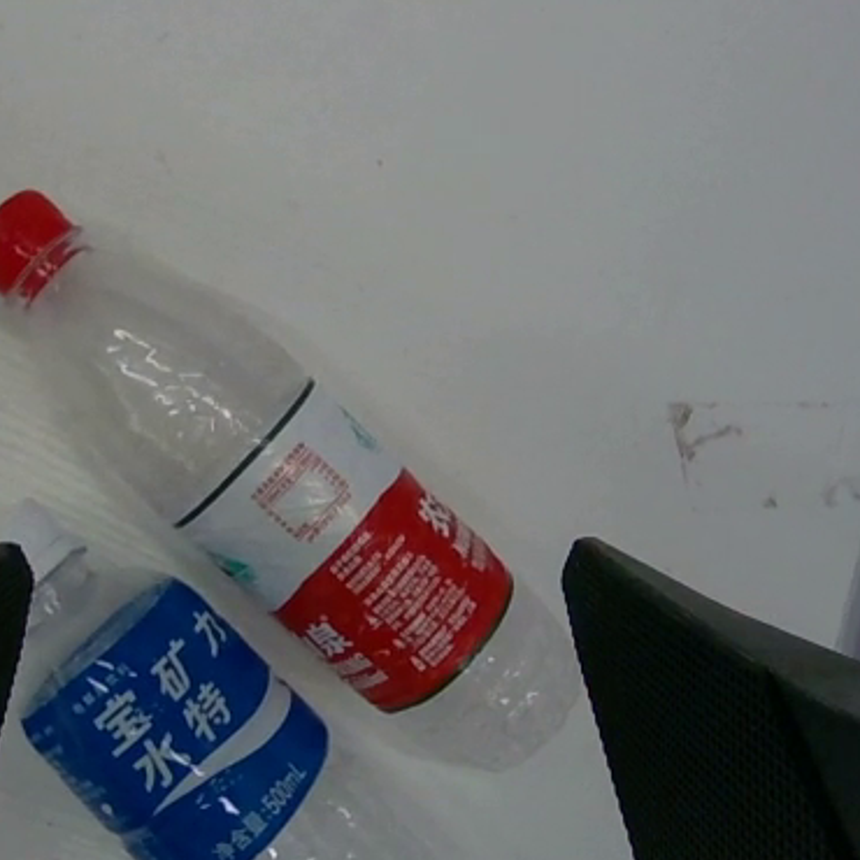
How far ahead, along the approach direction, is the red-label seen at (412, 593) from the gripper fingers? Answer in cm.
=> 5.0 centimetres more.
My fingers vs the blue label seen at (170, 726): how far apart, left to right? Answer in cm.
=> About 3.4 centimetres left.
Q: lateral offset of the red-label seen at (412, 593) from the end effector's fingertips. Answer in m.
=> Roughly 0.032 metres right.
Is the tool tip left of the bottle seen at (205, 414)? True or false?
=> false
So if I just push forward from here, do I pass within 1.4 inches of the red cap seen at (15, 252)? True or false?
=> false
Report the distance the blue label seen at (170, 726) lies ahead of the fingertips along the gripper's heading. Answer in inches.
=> 0.4 inches forward.
